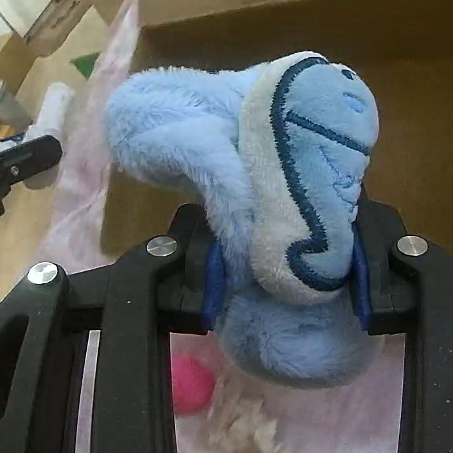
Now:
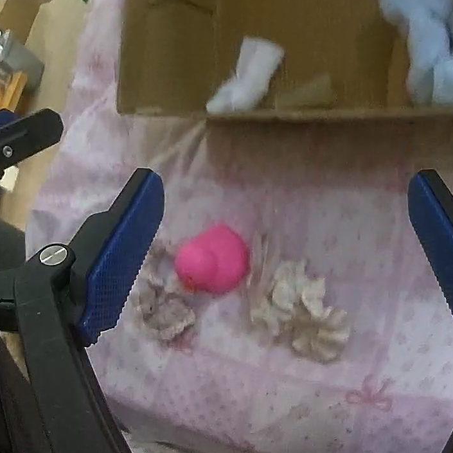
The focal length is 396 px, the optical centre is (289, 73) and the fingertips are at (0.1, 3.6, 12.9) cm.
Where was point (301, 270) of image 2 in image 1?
[257, 410]
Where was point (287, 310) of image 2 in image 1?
[241, 441]
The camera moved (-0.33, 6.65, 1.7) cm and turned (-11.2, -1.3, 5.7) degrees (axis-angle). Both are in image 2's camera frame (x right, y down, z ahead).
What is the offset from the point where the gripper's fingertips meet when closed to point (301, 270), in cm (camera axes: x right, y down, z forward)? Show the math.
In image 1: (257, 410)
Lens distortion: too large to triangulate
Depth ≈ 21.9 cm
Right of the camera ≈ 0.8 cm
Down from the camera ≈ 12.0 cm
From the fingertips = (right, down, depth) - fingertips = (0.8, 12.0, 21.9) - (0.1, 3.6, 12.9) = (0.7, 8.4, 9.0) cm
Between the fingers? no
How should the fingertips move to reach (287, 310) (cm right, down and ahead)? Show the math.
In image 1: (241, 441)
Lens distortion: too large to triangulate
Depth ≈ 19.0 cm
Right of the camera ≈ -0.1 cm
Down from the camera ≈ 13.0 cm
From the fingertips = (right, down, depth) - fingertips = (-0.1, 13.0, 19.0) - (0.1, 3.6, 12.9) = (-0.2, 9.4, 6.1) cm
Between the fingers? no
